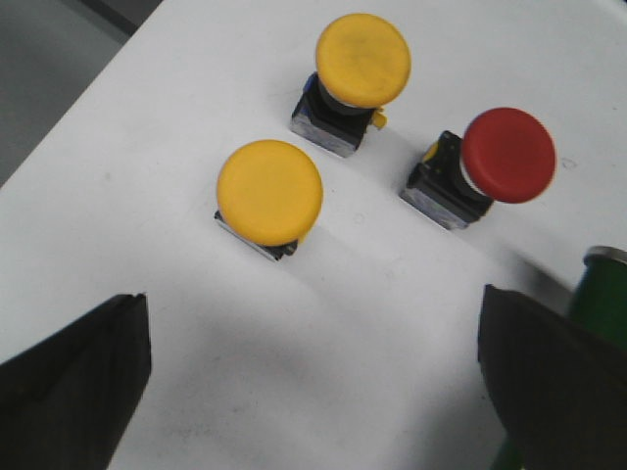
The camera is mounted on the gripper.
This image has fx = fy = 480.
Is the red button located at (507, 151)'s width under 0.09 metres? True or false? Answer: True.
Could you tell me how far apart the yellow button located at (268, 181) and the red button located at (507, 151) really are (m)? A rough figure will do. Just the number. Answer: 0.09
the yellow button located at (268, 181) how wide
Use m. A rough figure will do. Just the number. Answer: 0.04
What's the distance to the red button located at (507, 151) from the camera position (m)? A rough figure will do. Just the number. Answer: 0.19
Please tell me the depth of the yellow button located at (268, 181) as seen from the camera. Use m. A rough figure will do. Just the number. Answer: 0.17
